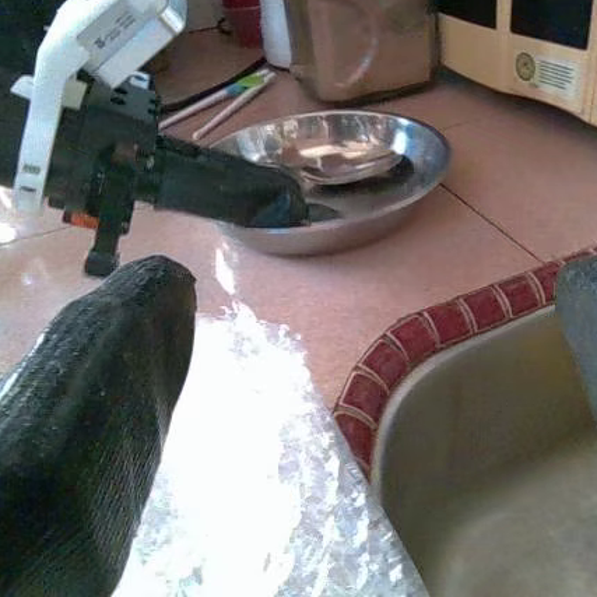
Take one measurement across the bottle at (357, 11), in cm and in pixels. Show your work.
Real span ≈ 12.2 cm
Opposite edges: (288, 16), (430, 6)
Span in the image = √((430 - 288)² + (16 - 6)²) = 142 px
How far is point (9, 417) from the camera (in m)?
0.06
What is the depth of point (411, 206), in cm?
29.9
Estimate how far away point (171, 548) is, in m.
0.15
